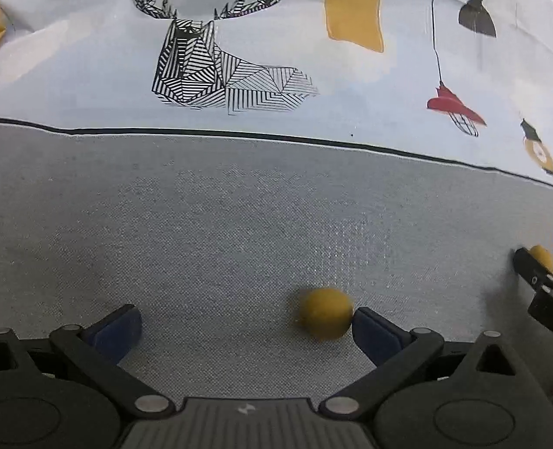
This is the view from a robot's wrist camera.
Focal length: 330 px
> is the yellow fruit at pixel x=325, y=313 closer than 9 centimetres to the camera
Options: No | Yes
No
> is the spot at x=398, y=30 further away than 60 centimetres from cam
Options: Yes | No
No
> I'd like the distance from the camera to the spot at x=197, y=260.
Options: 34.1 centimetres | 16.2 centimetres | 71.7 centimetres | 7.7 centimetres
16.2 centimetres
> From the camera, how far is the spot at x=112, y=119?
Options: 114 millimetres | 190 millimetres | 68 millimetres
190 millimetres
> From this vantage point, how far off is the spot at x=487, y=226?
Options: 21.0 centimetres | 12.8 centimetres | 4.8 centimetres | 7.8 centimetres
21.0 centimetres
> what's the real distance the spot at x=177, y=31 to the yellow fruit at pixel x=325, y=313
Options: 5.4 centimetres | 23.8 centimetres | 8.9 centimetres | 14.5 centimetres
23.8 centimetres
